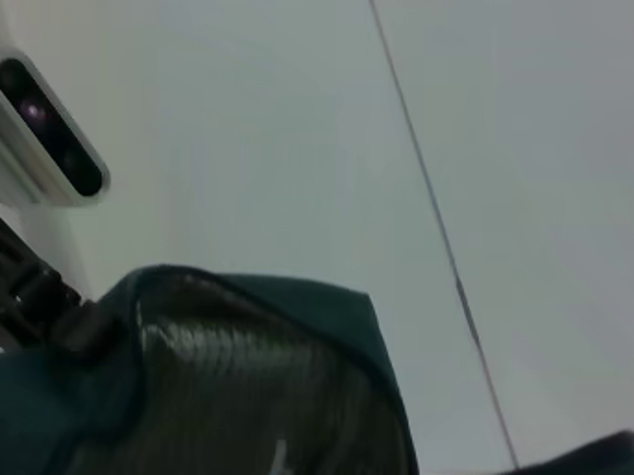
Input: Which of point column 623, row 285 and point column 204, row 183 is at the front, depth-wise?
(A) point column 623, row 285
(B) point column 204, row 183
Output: (A)
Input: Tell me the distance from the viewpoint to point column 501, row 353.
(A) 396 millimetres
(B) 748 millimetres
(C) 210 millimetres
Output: (B)
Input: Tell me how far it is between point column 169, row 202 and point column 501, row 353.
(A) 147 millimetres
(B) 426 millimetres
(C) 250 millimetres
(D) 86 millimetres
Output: (B)
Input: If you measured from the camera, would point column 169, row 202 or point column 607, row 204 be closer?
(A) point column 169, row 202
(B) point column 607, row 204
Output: (B)
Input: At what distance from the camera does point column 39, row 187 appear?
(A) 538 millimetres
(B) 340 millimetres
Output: (A)
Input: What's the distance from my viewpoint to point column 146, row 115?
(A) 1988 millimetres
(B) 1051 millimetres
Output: (B)
